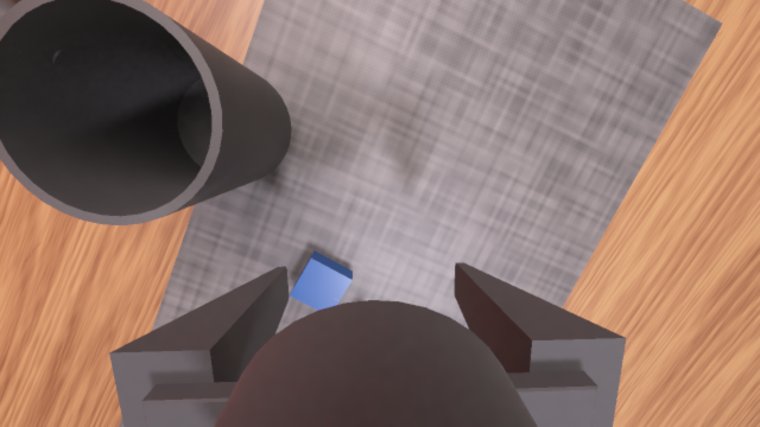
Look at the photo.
Input: What advance is still needed to bring the fingertips level with the mug located at (128,110)? I need it in inches. Use a full sentence.
Output: Projected onto the approach axis, the distance from the fingertips to the mug located at (128,110) comes to 1.0 inches.
Input: In the wrist camera image, what side-to-side and up-down translation aligns the tool tip with the mug located at (128,110)? I need it in inches. Use a full sentence.
Output: To aim the arm at the mug located at (128,110), jog it 4.3 inches to the left and 2.9 inches up.
Input: Does the extended centerline of the gripper come within 1.7 inches of pixel (255,220)? Answer yes or no.
Output: No
Input: How far should you strafe to line up with the block located at (322,282)? I need it in inches. Use a full sentence.
Output: In the left-right direction, the block located at (322,282) is displaced from the claw by 1.2 inches to the left.
Input: Camera-to-block located at (322,282) range? I need it in inches. Use a full sentence.
Output: From where the picture was taken, the block located at (322,282) is about 8.5 inches away.
Input: What advance is still needed to bring the fingertips level with pixel (375,12)? I need it in inches. Use a full sentence.
Output: To be level with pixel (375,12), the gripper must still advance 3.1 inches.
Input: how much to move the arm left or right and up or down so it lines up with pixel (7,199)
I need it in inches. Use a full sentence.
Output: In its own frame, the gripper should go toward pixel (7,199) by 8.6 inches to the left and 0.9 inches up.
Input: Pixel (255,220) — how far ahead of the fingertips along the approach axis? I need it in inches. Use a full sentence.
Output: The fingertips would draw level with pixel (255,220) after a forward move of 3.0 inches.
